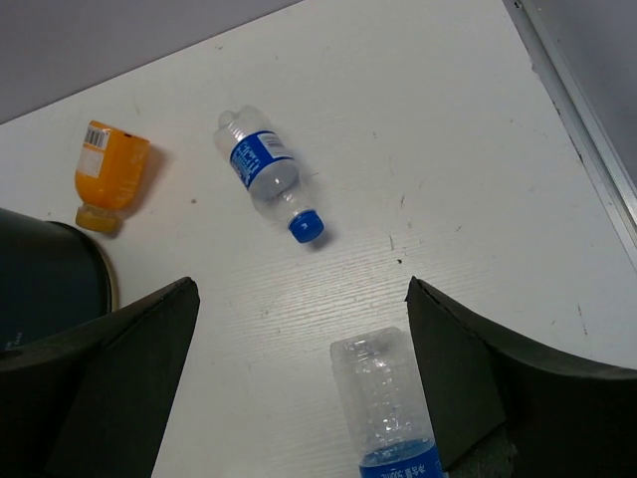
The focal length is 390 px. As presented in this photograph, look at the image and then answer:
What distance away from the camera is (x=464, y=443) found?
93 mm

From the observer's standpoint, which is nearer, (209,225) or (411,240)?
(411,240)

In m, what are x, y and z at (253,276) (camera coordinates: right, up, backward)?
(-0.068, -0.033, -0.406)

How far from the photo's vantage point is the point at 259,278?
40.4 centimetres

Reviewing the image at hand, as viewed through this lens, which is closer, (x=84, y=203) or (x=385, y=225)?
(x=385, y=225)

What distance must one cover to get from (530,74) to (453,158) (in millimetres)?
117

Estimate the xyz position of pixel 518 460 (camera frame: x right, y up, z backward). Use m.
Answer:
(0.037, -0.040, -0.071)

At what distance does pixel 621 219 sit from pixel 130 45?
57.2cm

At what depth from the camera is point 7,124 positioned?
1.807 ft

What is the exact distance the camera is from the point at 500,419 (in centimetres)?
7.4

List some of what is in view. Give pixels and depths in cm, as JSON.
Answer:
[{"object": "long bottle", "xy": [388, 408], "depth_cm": 34.0}, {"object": "orange bottle", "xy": [107, 169], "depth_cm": 41.4}, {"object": "short bottle", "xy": [267, 169], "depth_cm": 36.8}]

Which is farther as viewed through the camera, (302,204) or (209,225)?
(209,225)

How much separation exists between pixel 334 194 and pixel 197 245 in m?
0.162

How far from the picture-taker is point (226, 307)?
405 millimetres

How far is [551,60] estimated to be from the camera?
1.283ft

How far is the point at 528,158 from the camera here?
0.367 m

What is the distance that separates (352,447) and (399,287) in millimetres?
149

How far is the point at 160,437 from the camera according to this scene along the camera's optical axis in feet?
0.389
